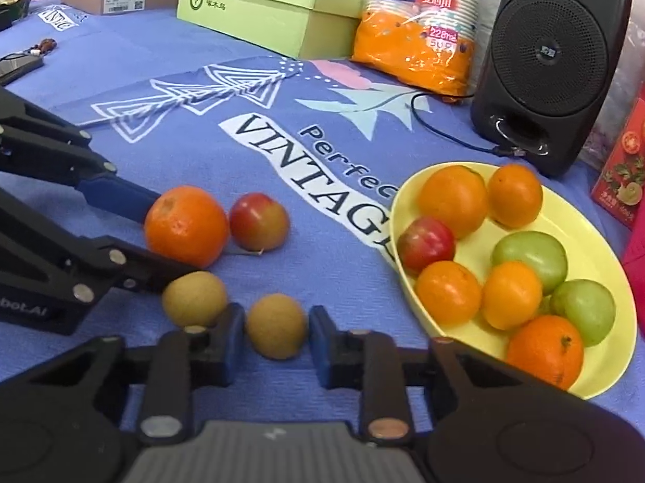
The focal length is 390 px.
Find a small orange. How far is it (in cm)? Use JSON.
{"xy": [187, 226], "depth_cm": 16.9}
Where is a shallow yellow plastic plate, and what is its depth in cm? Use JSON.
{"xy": [592, 259], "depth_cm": 20.7}
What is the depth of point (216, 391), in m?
0.139
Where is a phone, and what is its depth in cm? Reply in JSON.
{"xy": [2, 72], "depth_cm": 34.1}
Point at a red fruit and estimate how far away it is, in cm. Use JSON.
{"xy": [259, 222], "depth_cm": 19.4}
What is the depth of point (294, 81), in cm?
38.5
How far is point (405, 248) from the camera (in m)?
0.191
